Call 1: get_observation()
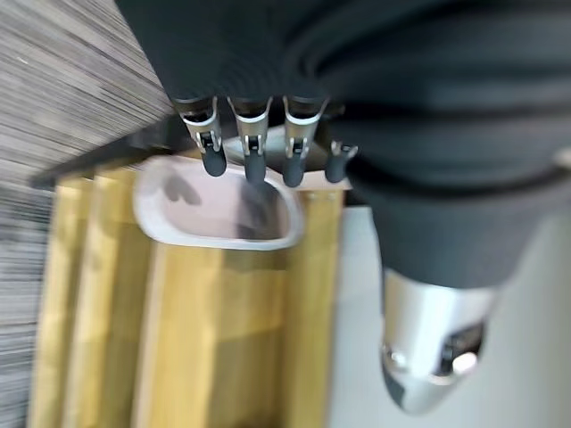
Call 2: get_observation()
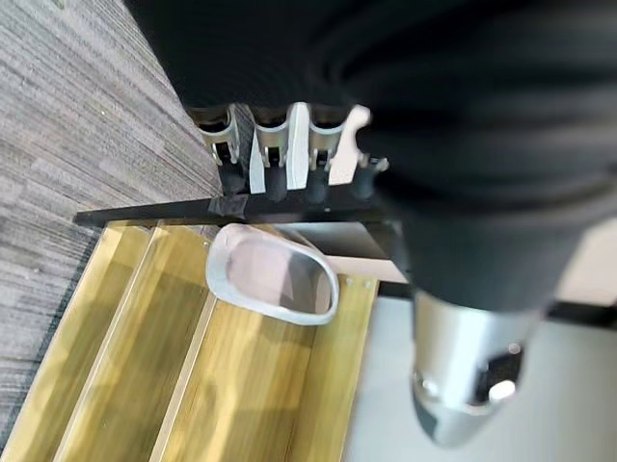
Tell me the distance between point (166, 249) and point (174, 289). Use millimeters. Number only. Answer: 60
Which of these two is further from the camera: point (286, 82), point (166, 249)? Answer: point (166, 249)
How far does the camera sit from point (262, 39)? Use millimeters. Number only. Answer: 59
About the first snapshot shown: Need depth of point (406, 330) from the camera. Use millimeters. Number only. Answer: 65
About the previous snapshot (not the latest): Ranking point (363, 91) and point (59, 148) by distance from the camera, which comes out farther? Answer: point (59, 148)
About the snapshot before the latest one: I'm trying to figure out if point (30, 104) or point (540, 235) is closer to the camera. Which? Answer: point (540, 235)
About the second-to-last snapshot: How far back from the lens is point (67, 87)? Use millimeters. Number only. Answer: 510
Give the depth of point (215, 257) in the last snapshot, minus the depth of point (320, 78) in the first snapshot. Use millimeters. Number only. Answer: 212
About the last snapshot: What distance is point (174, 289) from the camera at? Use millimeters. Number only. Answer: 438
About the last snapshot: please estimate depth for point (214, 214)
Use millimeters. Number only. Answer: 306
